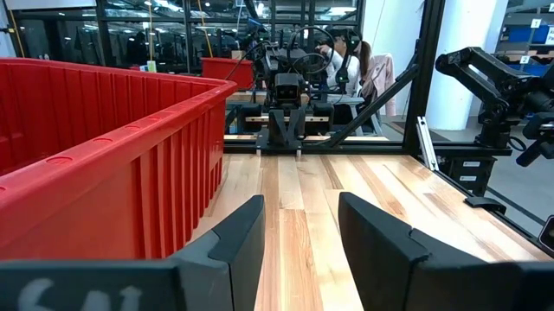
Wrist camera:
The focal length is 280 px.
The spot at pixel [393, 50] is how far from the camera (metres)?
4.08

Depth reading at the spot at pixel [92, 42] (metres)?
4.03

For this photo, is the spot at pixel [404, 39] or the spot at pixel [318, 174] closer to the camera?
spot at pixel [318, 174]

